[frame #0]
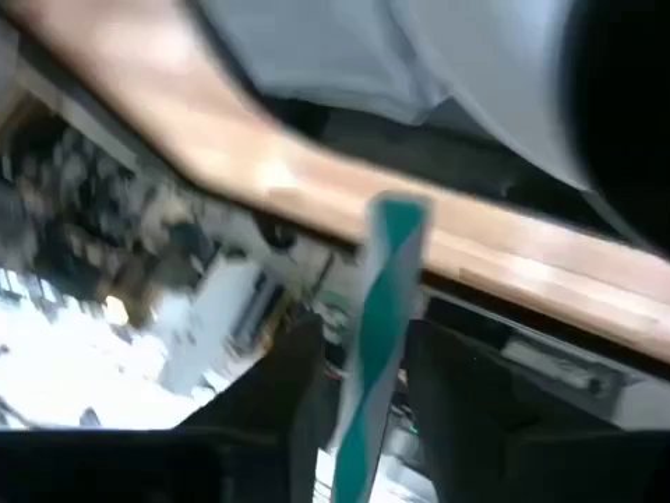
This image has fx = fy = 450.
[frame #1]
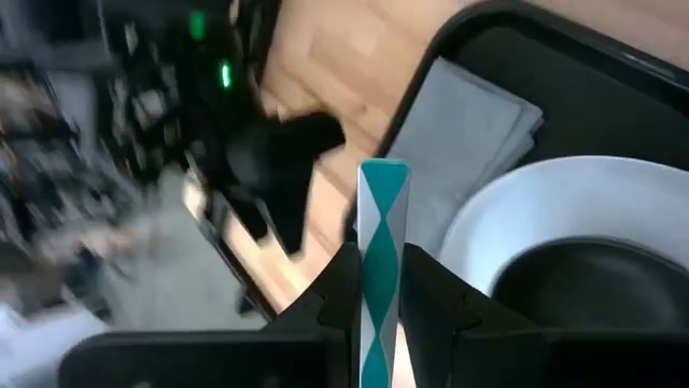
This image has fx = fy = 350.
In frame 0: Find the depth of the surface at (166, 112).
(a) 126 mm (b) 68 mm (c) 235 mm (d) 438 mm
d

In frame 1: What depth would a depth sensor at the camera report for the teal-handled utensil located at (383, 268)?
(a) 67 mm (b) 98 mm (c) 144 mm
b

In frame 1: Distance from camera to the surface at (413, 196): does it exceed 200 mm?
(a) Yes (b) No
a

